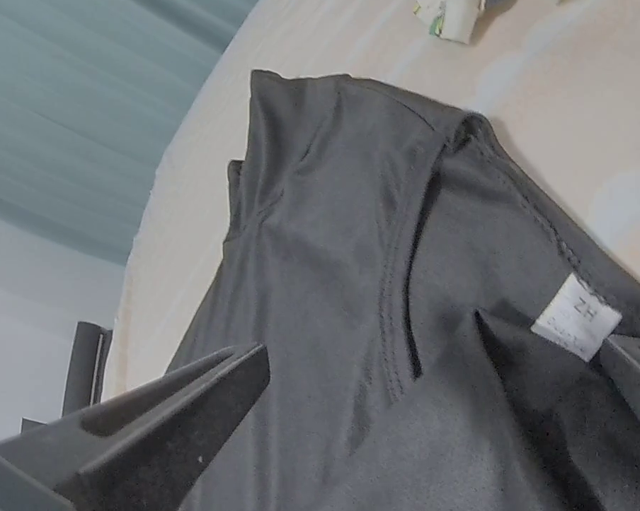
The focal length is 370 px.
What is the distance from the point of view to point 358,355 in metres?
0.164

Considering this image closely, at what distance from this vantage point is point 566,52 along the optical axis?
105 mm

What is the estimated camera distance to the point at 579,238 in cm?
9.3

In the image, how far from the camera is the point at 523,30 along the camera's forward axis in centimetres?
12.4

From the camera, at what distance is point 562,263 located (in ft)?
0.321

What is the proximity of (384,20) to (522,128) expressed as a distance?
0.580ft

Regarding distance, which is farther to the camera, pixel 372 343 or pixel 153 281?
pixel 153 281

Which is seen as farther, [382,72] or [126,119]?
[126,119]

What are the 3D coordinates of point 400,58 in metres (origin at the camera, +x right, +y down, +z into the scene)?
(0.046, -0.121, 0.201)

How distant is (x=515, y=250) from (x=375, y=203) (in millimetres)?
75

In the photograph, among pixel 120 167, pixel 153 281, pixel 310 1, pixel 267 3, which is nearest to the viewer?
pixel 310 1

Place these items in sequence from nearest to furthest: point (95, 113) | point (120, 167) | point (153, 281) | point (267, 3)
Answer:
1. point (153, 281)
2. point (267, 3)
3. point (95, 113)
4. point (120, 167)

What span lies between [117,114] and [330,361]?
6.177 feet

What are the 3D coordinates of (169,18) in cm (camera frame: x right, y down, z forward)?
(-66.8, -89.9, 129.3)

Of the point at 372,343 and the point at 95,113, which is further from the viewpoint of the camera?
the point at 95,113

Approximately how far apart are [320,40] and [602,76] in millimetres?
309

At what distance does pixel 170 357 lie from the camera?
1.483 feet

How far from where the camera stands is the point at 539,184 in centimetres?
11.0

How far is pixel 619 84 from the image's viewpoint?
87 millimetres

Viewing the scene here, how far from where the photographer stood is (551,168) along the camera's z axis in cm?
10.7

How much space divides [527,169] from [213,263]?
33.9cm

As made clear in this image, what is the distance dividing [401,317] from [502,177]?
0.221 feet

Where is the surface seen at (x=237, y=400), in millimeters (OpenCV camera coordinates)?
(-21, 36, 93)
